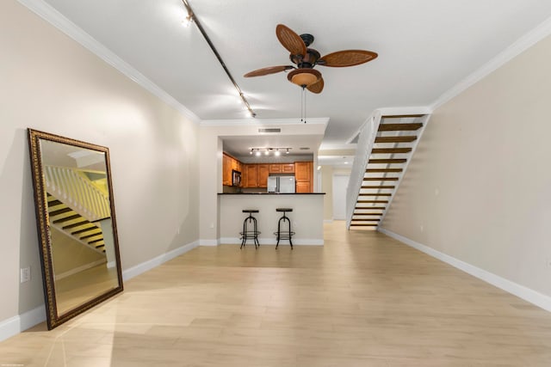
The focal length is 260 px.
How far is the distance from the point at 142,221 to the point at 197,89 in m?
2.13

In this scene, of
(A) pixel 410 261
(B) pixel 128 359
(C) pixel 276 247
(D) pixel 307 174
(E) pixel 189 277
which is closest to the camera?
(B) pixel 128 359

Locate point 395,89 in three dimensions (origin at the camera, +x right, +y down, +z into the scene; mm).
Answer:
(1877, -1467, 4031)

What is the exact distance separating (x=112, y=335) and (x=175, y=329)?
46 cm

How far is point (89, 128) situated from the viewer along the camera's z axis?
2756 millimetres

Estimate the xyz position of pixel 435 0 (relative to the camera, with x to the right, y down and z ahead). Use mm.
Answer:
(1345, -1544, 2172)

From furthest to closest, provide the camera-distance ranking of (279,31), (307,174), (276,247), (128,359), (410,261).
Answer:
(307,174), (276,247), (410,261), (279,31), (128,359)

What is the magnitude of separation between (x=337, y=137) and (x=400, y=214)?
8.67 ft

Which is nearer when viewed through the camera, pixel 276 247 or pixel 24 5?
pixel 24 5

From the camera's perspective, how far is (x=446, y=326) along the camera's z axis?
7.13ft

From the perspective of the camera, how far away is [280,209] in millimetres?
5594

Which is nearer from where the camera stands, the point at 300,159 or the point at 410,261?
the point at 410,261

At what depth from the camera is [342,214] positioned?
11.6 metres

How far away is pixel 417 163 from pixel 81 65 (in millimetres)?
5618

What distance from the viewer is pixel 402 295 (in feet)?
9.34

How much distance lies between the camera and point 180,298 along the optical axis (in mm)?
2754

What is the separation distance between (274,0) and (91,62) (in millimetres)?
2082

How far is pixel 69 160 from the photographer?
2467 millimetres

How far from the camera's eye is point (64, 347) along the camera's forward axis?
6.10 feet

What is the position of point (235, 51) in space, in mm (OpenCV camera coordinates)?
(-457, -1512, 2941)

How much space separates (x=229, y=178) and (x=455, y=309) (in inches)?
228

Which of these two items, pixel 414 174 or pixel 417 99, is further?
pixel 414 174

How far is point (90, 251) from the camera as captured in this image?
2.66 metres
